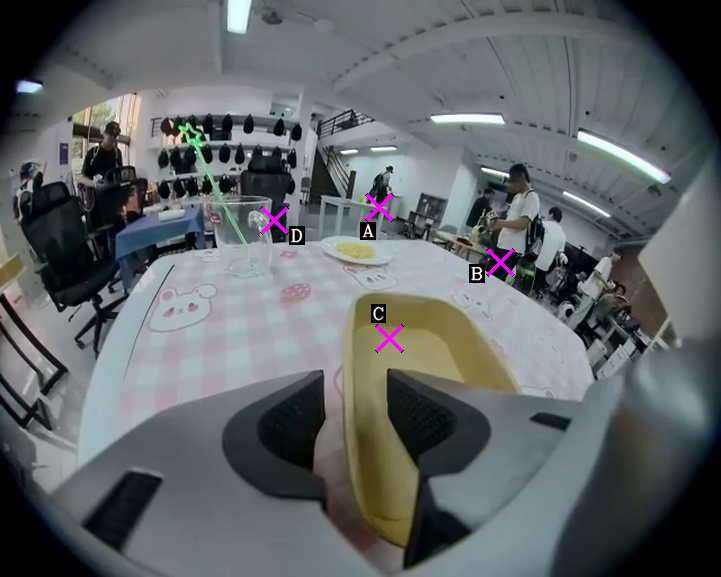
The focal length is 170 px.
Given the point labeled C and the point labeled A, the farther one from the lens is the point labeled A.
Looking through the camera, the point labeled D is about 1.573 meters away.
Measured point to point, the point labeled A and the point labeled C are 2.537 meters apart.
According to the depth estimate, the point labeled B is 1.278 meters from the camera.
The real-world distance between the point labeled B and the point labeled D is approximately 2.223 meters.
